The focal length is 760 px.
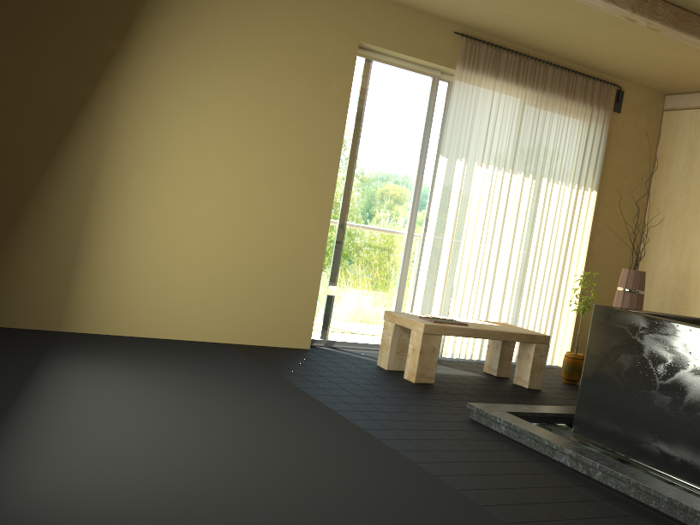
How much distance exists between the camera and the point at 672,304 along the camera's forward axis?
6.81 m

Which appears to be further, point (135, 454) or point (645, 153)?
point (645, 153)

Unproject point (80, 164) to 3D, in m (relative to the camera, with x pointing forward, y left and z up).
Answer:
(4.78, 1.70, 0.62)

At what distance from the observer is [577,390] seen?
5.79m

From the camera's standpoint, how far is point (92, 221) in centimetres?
485

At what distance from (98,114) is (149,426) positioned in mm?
2415

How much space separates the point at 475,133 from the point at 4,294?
12.0 ft

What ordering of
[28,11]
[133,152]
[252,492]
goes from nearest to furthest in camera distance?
1. [252,492]
2. [28,11]
3. [133,152]

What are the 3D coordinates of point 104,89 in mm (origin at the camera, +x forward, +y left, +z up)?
(4789, 1552, 1093)

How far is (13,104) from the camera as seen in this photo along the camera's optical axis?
456 cm

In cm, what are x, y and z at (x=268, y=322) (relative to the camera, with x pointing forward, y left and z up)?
(550, 59, -43)

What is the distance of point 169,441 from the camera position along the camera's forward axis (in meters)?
3.01

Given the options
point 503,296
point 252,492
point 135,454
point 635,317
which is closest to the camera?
point 252,492

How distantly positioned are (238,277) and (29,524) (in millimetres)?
3314

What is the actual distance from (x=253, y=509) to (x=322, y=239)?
331 cm

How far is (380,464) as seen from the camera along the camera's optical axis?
3.15 m

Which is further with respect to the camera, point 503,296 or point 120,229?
point 503,296

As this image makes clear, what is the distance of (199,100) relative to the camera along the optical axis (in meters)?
5.08

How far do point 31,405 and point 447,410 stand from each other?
88.1 inches

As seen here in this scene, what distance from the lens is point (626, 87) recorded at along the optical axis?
271 inches

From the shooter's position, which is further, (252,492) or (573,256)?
(573,256)

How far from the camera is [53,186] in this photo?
15.5 feet

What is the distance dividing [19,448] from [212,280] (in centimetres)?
266
